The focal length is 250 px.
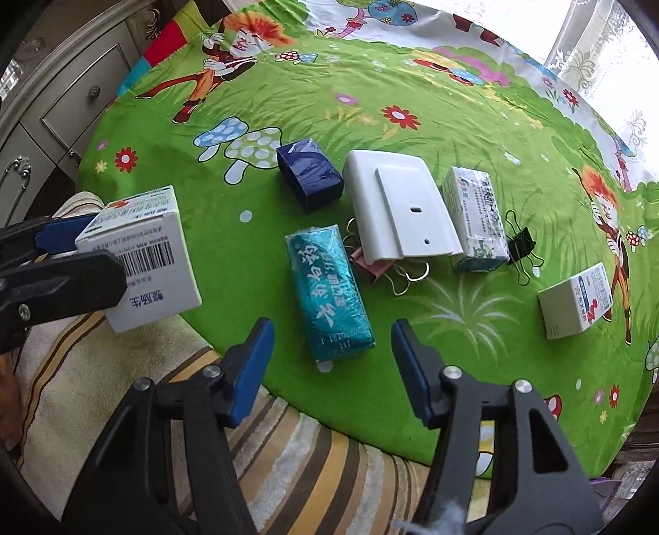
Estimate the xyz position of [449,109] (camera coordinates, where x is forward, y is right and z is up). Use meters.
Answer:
(0.230, 0.131, 0.166)

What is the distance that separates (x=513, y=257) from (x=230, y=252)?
206 mm

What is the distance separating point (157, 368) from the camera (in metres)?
0.09

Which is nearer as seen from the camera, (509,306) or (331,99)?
(509,306)

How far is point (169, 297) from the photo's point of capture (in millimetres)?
75

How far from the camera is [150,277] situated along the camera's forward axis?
0.227 feet

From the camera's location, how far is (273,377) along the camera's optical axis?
0.13 meters

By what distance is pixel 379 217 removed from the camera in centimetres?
13.5

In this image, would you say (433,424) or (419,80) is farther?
(419,80)

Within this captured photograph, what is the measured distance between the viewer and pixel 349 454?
0.341 ft

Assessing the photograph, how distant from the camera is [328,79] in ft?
0.80

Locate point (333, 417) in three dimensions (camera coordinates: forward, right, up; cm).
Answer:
(12.6, 0.0, -9.4)

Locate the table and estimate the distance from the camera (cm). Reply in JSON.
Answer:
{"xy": [288, 103], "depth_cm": 22.3}

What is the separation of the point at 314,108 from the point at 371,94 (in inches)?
2.69

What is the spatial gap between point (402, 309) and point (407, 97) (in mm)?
227

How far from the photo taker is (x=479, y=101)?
24.4 centimetres

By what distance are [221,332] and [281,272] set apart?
2.16 inches

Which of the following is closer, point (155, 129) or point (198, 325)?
point (198, 325)
